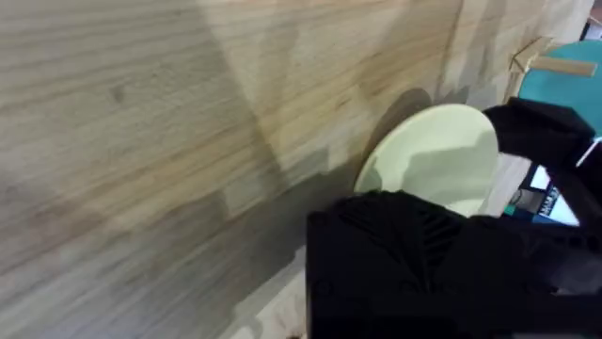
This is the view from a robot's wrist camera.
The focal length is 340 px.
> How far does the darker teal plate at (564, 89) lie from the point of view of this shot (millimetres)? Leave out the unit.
393
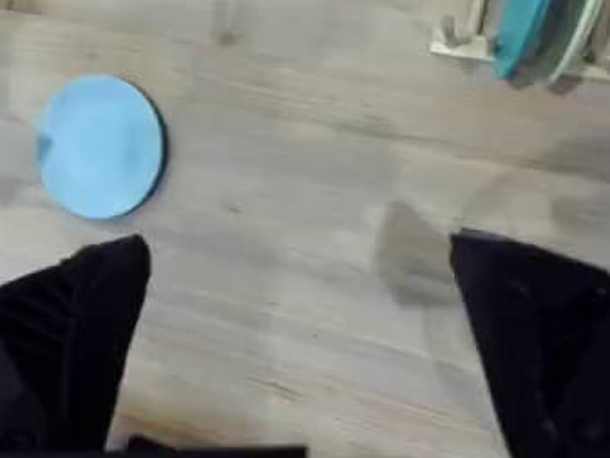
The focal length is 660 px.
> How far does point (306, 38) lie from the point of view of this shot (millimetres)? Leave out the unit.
479
